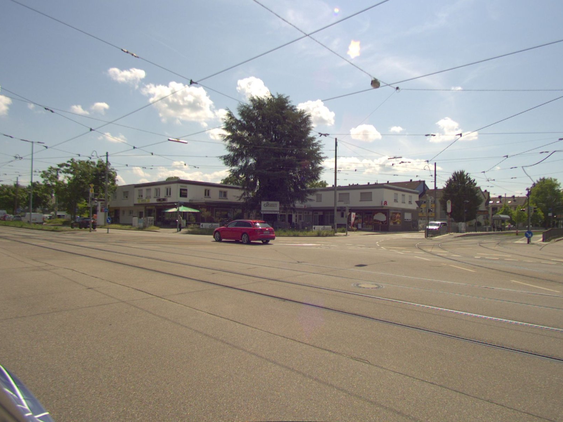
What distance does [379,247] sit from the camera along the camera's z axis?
21.3 metres

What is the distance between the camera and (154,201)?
56441mm

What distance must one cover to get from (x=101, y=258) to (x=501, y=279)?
529 inches

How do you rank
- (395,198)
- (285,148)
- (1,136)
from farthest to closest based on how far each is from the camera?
(395,198) → (285,148) → (1,136)

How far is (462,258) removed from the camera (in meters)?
15.4

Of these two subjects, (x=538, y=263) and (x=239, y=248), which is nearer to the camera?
(x=538, y=263)

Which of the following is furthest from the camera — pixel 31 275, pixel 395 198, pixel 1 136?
pixel 395 198

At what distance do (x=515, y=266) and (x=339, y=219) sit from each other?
47.5 metres

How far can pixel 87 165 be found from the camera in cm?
6334

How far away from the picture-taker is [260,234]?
20.5 meters

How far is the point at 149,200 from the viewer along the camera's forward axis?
57521 mm

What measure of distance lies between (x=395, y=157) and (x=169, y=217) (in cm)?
3798

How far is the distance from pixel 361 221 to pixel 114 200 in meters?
45.5

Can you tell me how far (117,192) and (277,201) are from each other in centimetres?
3466

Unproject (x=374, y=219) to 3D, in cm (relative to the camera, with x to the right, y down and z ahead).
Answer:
(1499, 141, 5592)

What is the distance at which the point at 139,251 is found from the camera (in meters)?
16.3

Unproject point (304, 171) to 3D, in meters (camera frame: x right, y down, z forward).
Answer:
(2.99, -4.91, 45.21)

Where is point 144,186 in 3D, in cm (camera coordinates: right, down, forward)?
(-2259, -394, 5873)

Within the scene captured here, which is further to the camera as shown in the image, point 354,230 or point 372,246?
point 354,230

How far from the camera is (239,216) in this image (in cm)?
5061

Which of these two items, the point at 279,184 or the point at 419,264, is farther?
the point at 279,184

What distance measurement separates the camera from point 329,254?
15.7 m

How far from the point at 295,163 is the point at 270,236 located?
24.0 metres
